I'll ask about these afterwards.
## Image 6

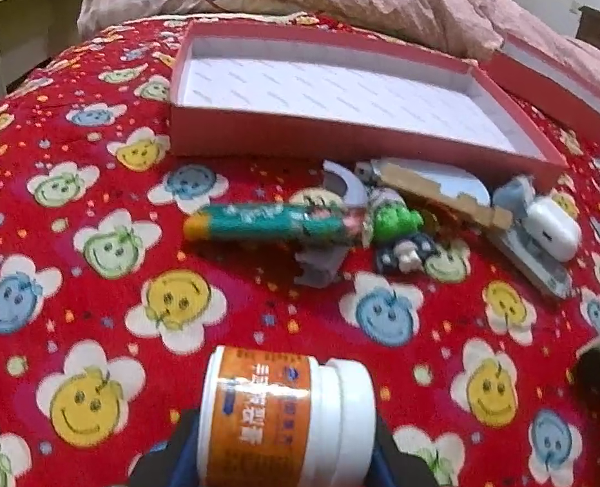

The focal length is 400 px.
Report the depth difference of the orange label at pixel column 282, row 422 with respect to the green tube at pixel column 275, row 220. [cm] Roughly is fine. approximately -8 centimetres
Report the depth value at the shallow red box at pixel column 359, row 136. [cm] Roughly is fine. approximately 21 centimetres
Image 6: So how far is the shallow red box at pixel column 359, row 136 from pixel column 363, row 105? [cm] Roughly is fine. approximately 9 centimetres
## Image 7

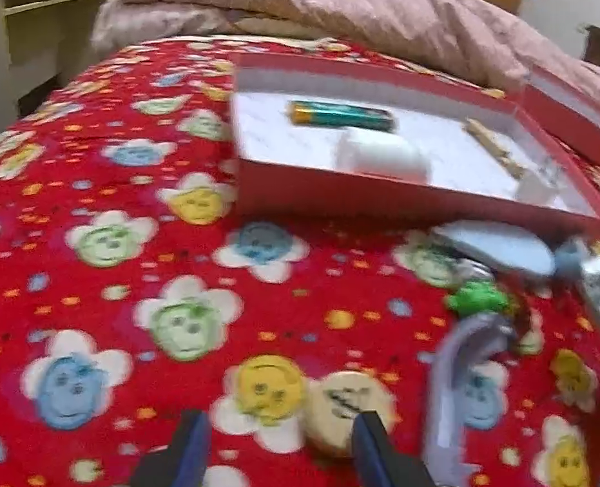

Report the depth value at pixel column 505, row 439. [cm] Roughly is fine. approximately 13 centimetres
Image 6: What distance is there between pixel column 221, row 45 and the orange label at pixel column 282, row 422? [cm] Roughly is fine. approximately 33 centimetres
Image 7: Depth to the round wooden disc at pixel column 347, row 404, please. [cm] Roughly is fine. approximately 13 centimetres
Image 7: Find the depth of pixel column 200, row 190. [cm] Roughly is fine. approximately 21 centimetres
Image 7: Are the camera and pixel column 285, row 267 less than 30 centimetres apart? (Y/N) Y
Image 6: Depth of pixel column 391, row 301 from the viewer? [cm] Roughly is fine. approximately 17 centimetres
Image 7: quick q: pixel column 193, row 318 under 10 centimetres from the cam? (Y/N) N
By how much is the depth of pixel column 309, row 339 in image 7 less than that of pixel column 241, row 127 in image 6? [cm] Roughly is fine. 5 centimetres
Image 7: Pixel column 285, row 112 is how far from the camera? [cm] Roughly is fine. approximately 29 centimetres
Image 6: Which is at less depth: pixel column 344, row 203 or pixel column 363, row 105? pixel column 344, row 203
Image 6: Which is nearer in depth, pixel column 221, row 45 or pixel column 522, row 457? pixel column 522, row 457
